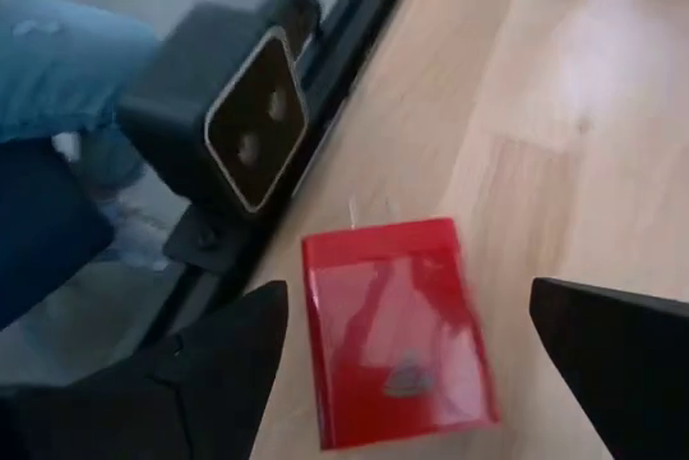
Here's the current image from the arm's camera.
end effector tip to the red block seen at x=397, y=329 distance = 9 mm
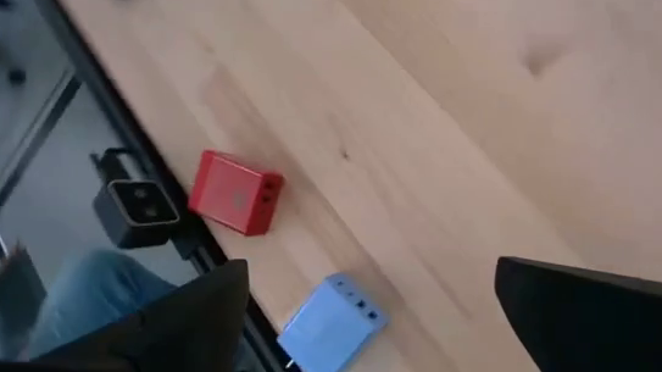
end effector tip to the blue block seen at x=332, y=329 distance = 144 mm
